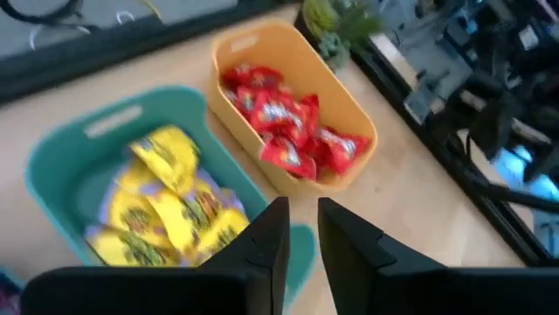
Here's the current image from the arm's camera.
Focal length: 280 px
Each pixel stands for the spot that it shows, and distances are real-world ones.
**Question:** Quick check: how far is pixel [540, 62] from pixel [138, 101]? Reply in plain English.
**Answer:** Close to 52.3 cm.

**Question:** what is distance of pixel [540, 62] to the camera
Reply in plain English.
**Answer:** About 40.0 cm.

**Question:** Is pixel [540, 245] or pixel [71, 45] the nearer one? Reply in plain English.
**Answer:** Pixel [71, 45] sits closer.

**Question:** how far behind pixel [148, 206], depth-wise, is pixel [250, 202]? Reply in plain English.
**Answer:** My estimate is 5.8 cm.

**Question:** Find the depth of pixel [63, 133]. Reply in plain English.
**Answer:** It's roughly 19.2 cm from the lens.

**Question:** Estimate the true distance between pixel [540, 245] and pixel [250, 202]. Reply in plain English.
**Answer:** Estimated: 63.3 cm.

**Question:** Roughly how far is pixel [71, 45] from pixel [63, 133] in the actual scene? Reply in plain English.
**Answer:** ~15.0 cm

